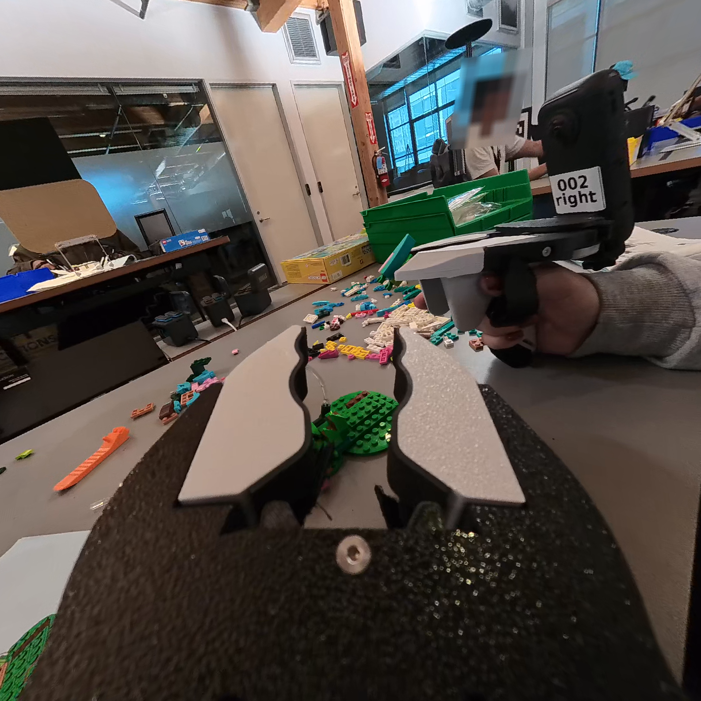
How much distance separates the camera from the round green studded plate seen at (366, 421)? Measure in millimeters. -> 233 mm
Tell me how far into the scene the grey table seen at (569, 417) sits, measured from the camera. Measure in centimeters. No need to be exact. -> 20 cm
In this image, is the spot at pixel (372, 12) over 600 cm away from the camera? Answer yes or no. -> no
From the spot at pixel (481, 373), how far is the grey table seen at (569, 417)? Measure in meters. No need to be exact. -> 0.08 m
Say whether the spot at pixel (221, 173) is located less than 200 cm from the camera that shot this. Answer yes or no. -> no
